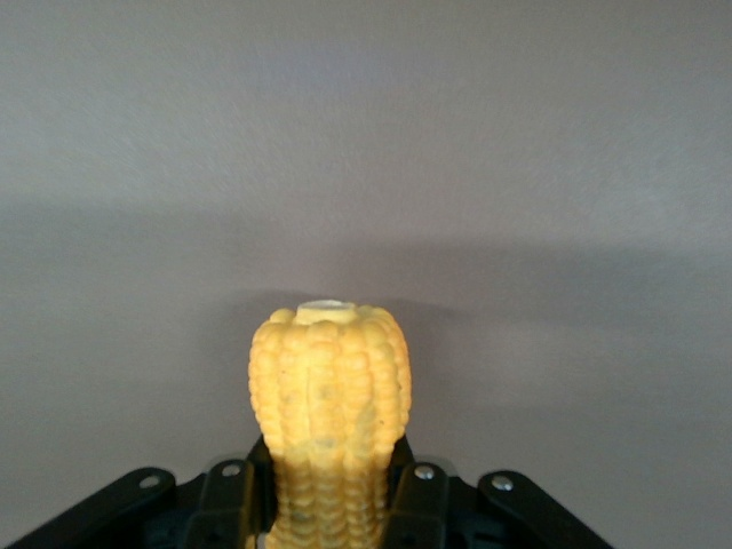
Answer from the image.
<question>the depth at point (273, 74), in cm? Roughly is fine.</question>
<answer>approx. 16 cm</answer>
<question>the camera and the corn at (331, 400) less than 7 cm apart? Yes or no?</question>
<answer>no</answer>
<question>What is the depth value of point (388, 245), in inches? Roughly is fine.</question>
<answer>approx. 7 in</answer>
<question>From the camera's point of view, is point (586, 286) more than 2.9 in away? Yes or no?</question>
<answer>yes</answer>
